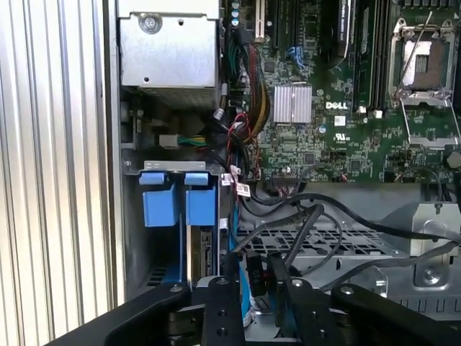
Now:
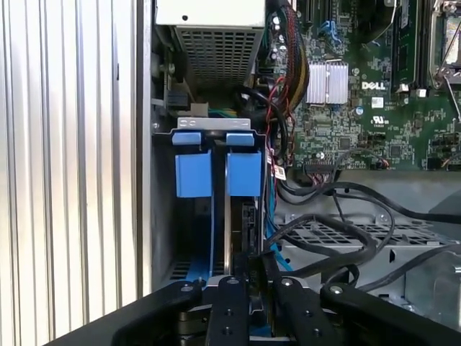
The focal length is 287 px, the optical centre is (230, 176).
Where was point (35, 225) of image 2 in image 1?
[30, 231]
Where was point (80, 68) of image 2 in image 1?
[65, 89]
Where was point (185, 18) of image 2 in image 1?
[146, 79]
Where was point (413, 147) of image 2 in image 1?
[372, 161]
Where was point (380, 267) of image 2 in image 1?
[327, 275]
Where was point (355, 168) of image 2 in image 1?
[318, 180]
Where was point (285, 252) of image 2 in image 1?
[246, 262]
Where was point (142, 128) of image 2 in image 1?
[113, 173]
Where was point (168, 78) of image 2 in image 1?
[137, 121]
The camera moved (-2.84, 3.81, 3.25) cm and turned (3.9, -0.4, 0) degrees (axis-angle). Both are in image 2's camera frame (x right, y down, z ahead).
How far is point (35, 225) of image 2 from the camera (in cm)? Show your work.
In image 1: (30, 231)
Lens distortion: small
With the camera's turn undone = (30, 231) rotated by (-3.9, 0.4, 0) degrees = (30, 251)
Disparity in y = 251 − 225 = 26 px
Pixels from centre = 251 − 176 = 75 px
Depth = (focal length × move down − pixels from centre × move ahead) / disparity = (287 × 3.81 − 75 × 3.25) / 26 = (1093.47 − 243.75) / 26 = 849.72 / 26 = 32.7 cm
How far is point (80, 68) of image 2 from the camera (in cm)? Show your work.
In image 1: (65, 89)
Lens distortion: small
With the camera's turn undone = (65, 89) rotated by (-3.9, 0.4, 0) degrees = (71, 110)
Disparity in y = 110 − 68 = 42 px
Pixels from centre = 110 − 176 = -66 px
Depth = (focal length × move down − pixels from centre × move ahead) / disparity = (287 × 3.81 − (-66) × 3.25) / 42 = (1093.47 − (-214.5)) / 42 = 1307.97 / 42 = 31.1 cm
